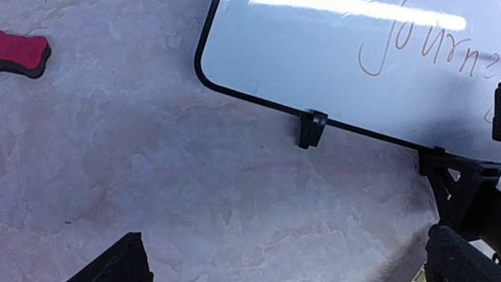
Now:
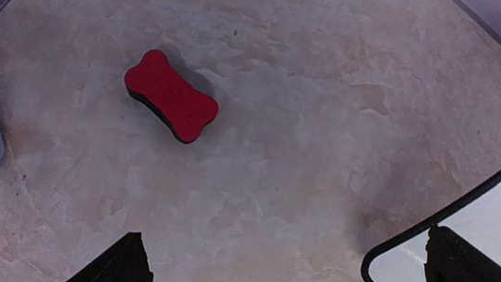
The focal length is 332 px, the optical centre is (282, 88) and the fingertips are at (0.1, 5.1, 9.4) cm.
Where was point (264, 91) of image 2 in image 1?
[78, 21]
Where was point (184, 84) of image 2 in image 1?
[20, 38]
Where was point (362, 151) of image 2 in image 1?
[167, 21]
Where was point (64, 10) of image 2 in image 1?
out of view
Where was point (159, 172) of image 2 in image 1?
[28, 106]
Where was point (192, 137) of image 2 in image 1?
[36, 64]
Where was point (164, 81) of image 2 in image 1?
[6, 43]
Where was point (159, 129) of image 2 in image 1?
[18, 80]
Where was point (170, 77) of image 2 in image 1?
[9, 39]
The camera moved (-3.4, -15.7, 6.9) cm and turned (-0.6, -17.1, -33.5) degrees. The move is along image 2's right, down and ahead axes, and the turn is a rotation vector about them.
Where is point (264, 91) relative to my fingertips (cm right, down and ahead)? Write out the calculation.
Same point in image 1: (78, 21)
Lens distortion: too large to triangulate
Depth ≈ 27.0 cm
Right of the camera = (x - centre x) · depth / focal length = (264 - 282) · 27.0 / 332 = -1.5 cm
Down from the camera = (y - centre y) · depth / focal length = (91 - 88) · 27.0 / 332 = 0.2 cm
From the fingertips = (right, down, depth) - fingertips = (-1.5, 0.2, 27.0) - (0.1, 5.1, 9.4) = (-1.6, -4.9, 17.6) cm
Is that point where the fingertips would close? no
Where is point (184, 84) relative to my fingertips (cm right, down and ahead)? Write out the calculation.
Same point in image 1: (20, 38)
Lens distortion: too large to triangulate
Depth ≈ 23.3 cm
Right of the camera ≈ -7.1 cm
Down from the camera ≈ -0.3 cm
From the fingertips = (right, down, depth) - fingertips = (-7.1, -0.3, 23.3) - (0.1, 5.1, 9.4) = (-7.2, -5.4, 13.9) cm
Is that point where the fingertips would close? no
